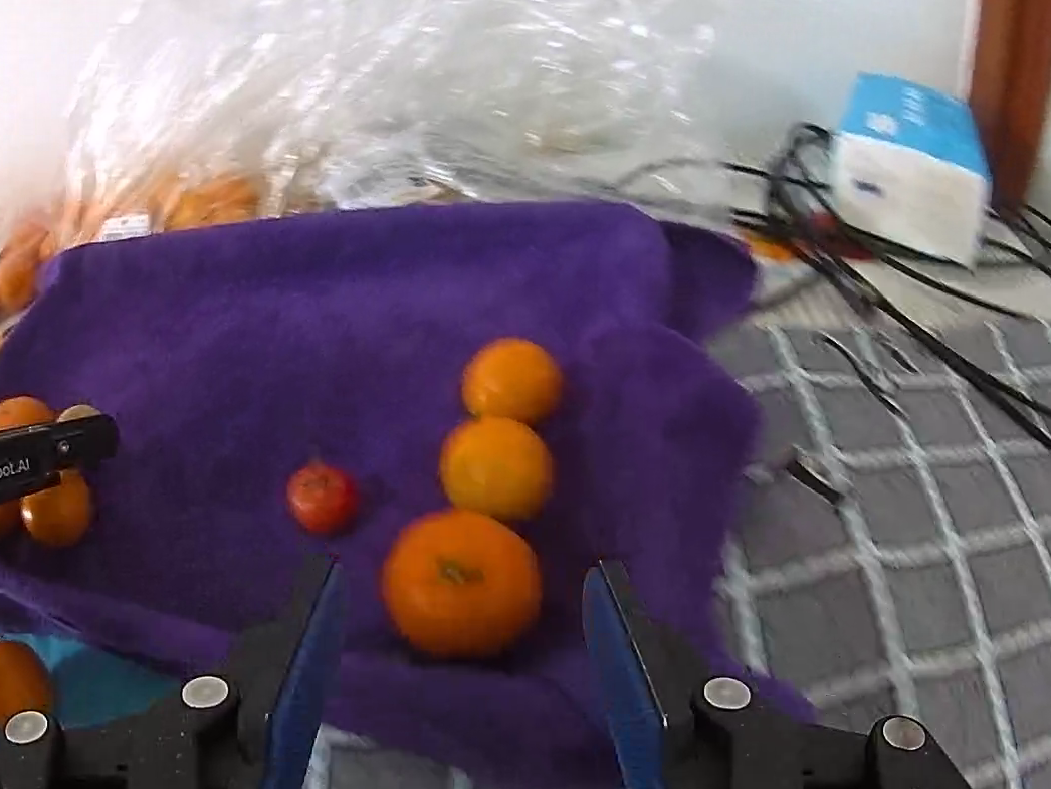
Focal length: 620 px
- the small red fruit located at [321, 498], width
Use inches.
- ~1.0 inches
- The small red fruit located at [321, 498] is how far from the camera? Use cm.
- ~19.7 centimeters
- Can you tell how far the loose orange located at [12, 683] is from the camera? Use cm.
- ~15.9 centimeters
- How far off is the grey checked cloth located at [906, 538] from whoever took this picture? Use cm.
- ~16.4 centimeters
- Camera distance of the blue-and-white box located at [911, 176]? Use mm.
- ~236 millimeters
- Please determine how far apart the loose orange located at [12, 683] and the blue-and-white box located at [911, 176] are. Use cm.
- ~44.7 centimeters
